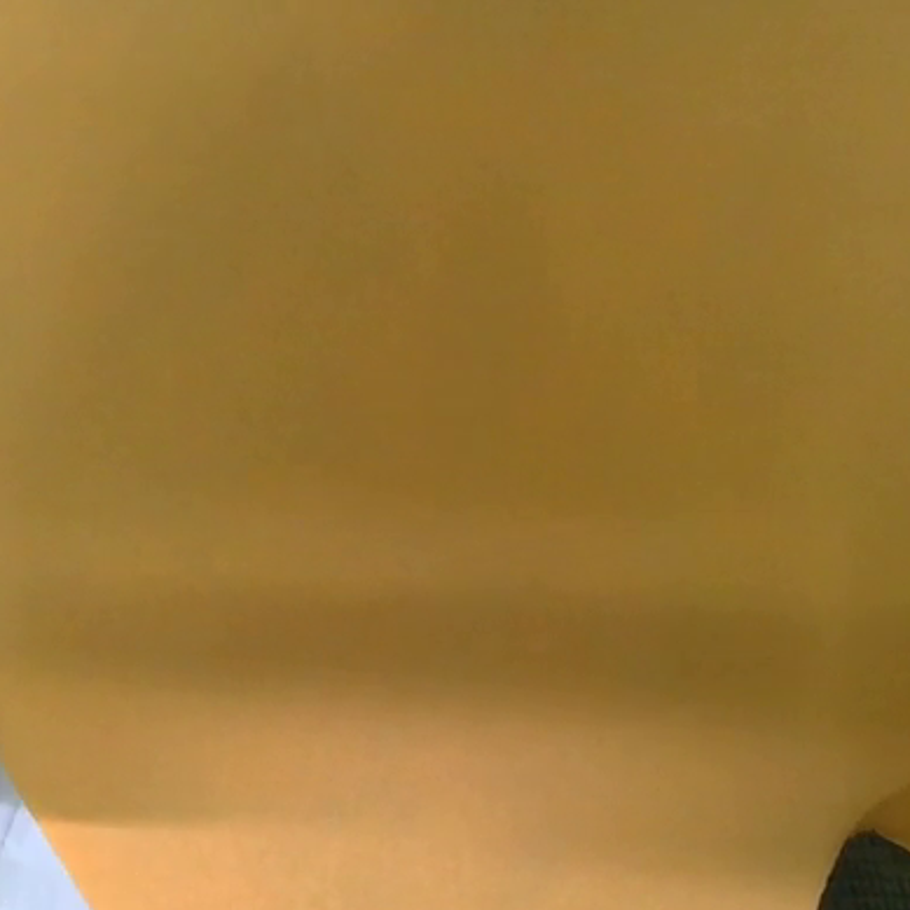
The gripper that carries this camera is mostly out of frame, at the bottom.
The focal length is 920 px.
Q1. Estimate the camera's range to the sheet located at column 422, row 445.
A. 13.1 cm B. 8.5 cm
A1. B. 8.5 cm

Q2. In the gripper frame, how far must I translate up or down so I'm aligned with the sheet located at column 422, row 445?
A. down by 4.4 cm B. up by 4.4 cm
A2. B. up by 4.4 cm

